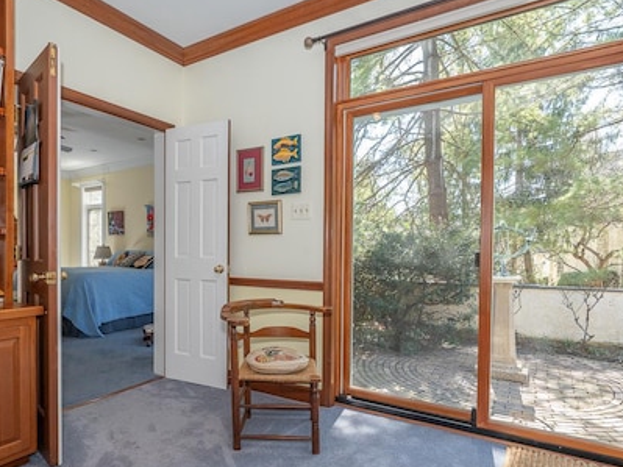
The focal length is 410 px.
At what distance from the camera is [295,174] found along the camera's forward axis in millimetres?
2985

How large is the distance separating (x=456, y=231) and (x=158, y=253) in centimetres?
229

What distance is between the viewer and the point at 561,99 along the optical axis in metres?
2.41

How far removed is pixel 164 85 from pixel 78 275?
2.58 meters

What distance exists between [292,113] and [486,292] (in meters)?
1.75

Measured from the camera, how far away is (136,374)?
10.6 ft

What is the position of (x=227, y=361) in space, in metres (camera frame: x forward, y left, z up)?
(2.98, 0.64, -0.97)

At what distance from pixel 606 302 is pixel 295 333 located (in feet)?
5.33

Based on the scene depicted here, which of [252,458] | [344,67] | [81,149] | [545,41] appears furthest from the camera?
[81,149]

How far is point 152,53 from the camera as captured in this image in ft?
10.7

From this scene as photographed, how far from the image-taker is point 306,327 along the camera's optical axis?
116 inches

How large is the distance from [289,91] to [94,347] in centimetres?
319

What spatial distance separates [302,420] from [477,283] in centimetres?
135

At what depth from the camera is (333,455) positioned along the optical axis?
2106 millimetres

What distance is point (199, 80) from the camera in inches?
137

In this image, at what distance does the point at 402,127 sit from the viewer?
9.33 feet

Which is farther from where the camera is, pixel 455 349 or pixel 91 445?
pixel 455 349

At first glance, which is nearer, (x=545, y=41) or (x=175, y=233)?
(x=545, y=41)

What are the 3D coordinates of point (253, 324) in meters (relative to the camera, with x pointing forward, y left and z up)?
(3.08, 0.45, -0.70)

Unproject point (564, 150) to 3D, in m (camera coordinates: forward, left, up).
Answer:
(2.41, -1.31, 0.42)

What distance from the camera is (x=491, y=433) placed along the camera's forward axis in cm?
240

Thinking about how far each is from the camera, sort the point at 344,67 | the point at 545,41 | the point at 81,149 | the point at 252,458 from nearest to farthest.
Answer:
the point at 252,458
the point at 545,41
the point at 344,67
the point at 81,149

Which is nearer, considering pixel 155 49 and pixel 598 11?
pixel 598 11
